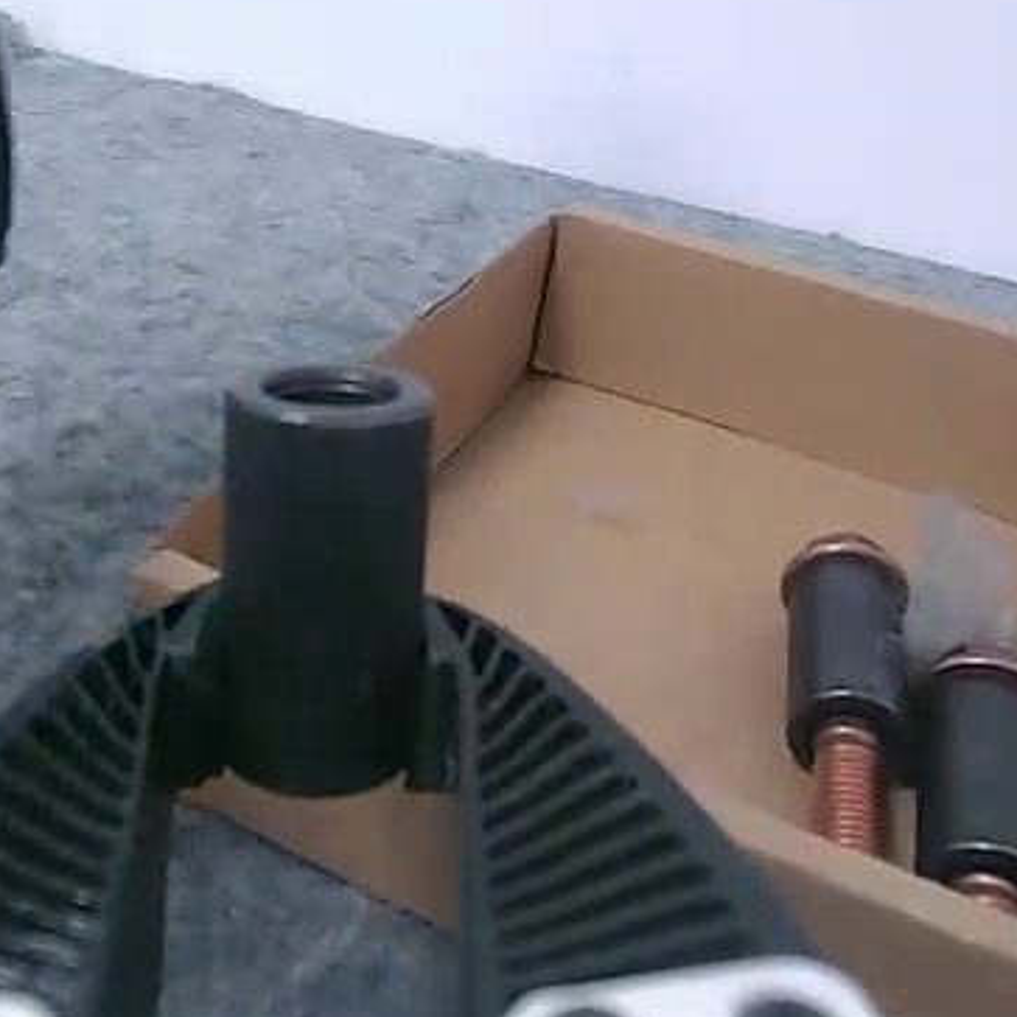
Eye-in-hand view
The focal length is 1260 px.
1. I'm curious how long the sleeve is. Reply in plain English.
The span of the sleeve along its longest direction is 38 millimetres.
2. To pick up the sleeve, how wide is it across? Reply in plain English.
Width-wise, the sleeve comes in at 18 millimetres.
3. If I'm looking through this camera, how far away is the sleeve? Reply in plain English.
The sleeve lies at roughly 108 millimetres from the camera.
